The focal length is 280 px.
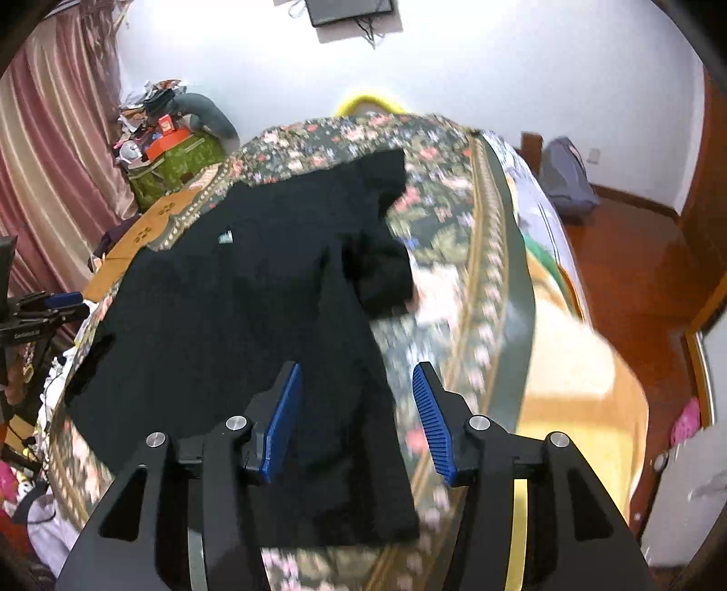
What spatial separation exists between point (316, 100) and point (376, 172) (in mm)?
1264

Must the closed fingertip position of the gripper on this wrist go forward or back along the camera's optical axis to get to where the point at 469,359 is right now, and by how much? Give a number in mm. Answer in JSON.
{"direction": "forward", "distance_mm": 64}

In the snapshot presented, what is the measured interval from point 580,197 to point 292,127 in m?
1.15

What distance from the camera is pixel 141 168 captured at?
3.792 feet

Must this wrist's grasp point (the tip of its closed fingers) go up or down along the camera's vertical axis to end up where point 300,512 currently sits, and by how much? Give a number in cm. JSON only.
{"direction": "down", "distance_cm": 6.6}

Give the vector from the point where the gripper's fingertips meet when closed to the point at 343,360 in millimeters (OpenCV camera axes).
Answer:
(-8, -2, 32)

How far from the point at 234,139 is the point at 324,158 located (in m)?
1.28

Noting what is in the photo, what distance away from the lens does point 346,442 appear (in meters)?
0.13

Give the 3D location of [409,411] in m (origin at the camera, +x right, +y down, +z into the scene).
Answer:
(0.040, 0.079, 0.190)

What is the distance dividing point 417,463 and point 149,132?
2019 mm

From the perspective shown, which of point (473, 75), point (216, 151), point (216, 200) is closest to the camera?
point (216, 200)

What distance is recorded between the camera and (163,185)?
1254 mm

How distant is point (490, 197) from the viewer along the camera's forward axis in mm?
313

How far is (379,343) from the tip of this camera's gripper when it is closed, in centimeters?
9.4

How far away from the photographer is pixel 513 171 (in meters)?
0.45

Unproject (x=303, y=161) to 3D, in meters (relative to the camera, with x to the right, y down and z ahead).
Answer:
(-0.119, -0.321, 0.578)

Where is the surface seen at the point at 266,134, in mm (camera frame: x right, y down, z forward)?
(-257, -488, 683)

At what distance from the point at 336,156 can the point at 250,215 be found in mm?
385

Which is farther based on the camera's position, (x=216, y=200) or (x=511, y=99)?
(x=511, y=99)

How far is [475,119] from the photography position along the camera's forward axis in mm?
1078

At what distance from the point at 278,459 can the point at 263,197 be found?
1.130ft

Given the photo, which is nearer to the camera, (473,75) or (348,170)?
(348,170)

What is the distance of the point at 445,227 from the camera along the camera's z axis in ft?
0.88

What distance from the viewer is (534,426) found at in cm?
15.4

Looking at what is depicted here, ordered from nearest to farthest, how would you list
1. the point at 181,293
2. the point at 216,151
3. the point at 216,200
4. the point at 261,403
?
the point at 261,403 → the point at 181,293 → the point at 216,200 → the point at 216,151

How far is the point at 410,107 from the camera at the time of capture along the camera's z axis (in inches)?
44.38

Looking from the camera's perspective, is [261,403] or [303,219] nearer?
[261,403]
